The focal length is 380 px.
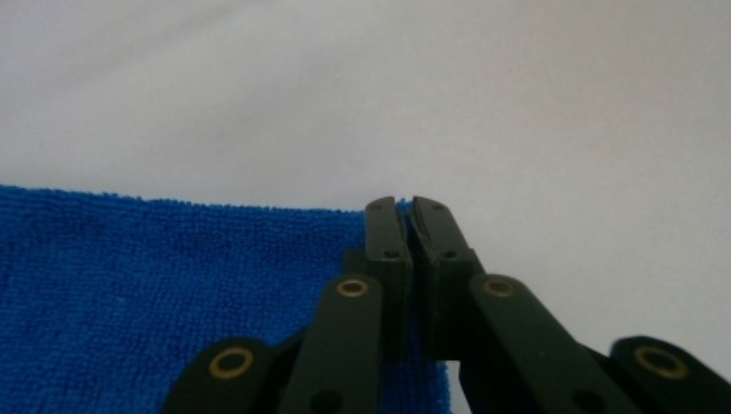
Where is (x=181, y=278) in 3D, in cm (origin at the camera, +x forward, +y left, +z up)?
(9.6, 4.7, -1.8)

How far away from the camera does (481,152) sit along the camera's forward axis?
0.144 metres

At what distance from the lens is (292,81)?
15.3 centimetres

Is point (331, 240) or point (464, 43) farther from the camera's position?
point (464, 43)

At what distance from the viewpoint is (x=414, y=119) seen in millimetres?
149

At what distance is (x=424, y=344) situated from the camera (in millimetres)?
80

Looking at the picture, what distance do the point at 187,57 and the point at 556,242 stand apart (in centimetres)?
16.2

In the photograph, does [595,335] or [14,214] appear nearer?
[14,214]

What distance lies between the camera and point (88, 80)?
14.7 cm

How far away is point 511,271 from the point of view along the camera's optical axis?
0.125 metres

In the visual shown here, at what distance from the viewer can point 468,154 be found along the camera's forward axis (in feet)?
0.471

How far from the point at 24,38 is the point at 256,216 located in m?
0.142

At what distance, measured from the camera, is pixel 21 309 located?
89 millimetres

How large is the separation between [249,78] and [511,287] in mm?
131

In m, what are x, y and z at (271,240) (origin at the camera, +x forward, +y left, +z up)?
(0.101, 0.026, -0.009)

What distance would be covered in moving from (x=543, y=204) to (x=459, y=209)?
3.2 centimetres

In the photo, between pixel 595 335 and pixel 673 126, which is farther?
pixel 673 126
